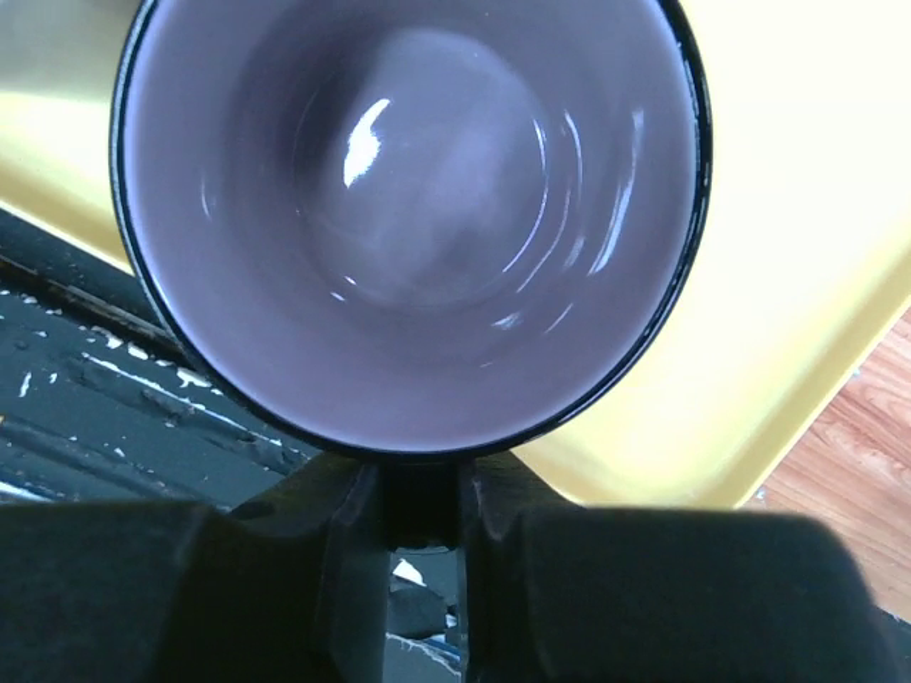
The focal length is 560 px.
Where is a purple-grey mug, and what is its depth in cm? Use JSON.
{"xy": [413, 219], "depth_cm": 13.6}
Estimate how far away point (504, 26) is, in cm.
11.1
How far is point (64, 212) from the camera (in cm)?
15.2
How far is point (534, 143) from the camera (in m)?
0.129
